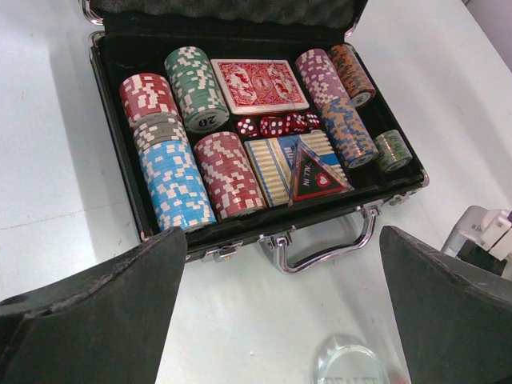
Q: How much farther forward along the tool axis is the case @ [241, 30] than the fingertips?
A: 26.9 cm
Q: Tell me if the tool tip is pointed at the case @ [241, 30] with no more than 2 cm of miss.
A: no
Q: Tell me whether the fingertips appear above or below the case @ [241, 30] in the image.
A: below
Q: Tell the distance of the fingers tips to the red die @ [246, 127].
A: 18.9 cm
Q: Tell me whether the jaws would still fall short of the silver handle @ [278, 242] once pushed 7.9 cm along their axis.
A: no
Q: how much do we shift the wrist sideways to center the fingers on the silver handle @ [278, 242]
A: 0.2 cm left
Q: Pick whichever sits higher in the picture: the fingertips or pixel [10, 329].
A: the fingertips
